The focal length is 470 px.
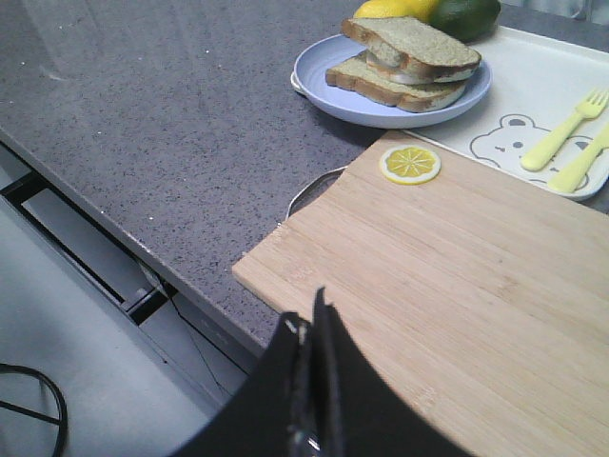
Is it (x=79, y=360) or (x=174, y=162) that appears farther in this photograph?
(x=79, y=360)

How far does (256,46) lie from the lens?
2.296 ft

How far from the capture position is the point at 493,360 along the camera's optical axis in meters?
0.319

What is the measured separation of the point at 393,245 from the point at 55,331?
134.0 centimetres

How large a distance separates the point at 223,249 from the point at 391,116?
0.209 meters

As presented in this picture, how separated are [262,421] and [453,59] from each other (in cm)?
50.6

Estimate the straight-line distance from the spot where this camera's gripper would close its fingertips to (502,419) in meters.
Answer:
0.234

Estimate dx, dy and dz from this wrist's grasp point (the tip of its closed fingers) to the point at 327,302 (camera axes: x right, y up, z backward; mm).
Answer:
(17, -34, -246)

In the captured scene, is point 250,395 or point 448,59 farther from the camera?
point 448,59

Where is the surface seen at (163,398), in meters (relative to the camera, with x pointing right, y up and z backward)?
(-0.364, -0.476, -1.243)

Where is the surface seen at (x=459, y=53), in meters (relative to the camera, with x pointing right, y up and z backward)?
(0.173, 0.179, -0.518)

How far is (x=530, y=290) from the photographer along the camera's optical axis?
0.353 metres

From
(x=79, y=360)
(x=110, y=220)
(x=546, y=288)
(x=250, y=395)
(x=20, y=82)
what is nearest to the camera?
(x=250, y=395)

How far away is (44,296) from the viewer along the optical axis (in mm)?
1507

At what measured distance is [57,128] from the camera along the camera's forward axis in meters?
0.601

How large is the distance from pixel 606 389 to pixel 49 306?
1.546 metres

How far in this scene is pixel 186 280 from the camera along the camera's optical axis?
1.351 feet

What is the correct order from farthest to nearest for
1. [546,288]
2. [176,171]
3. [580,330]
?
[176,171]
[546,288]
[580,330]

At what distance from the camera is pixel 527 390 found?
0.995ft

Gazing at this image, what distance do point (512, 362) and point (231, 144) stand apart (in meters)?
0.364

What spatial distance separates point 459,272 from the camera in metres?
0.370

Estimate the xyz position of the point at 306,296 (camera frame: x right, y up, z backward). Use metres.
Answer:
(0.004, -0.062, -0.369)

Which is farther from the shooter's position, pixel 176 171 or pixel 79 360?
pixel 79 360

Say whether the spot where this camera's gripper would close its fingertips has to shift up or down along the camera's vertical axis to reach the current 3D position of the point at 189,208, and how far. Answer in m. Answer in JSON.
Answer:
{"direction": "up", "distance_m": 0.040}

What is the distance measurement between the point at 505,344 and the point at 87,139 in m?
0.508

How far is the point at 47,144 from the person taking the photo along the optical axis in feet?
1.895

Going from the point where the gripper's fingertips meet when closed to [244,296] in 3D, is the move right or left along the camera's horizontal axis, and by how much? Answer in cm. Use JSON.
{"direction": "left", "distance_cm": 5.1}
